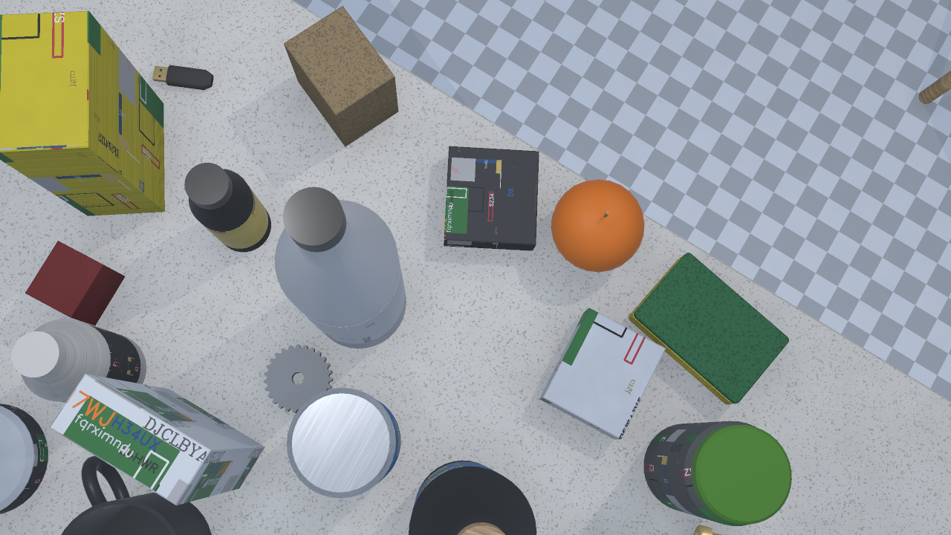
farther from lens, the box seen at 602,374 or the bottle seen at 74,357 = The box.
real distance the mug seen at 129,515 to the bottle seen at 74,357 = 16.1 centimeters.
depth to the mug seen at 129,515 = 71.9 centimeters.
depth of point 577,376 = 73.0 centimeters.
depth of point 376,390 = 74.9 centimeters.
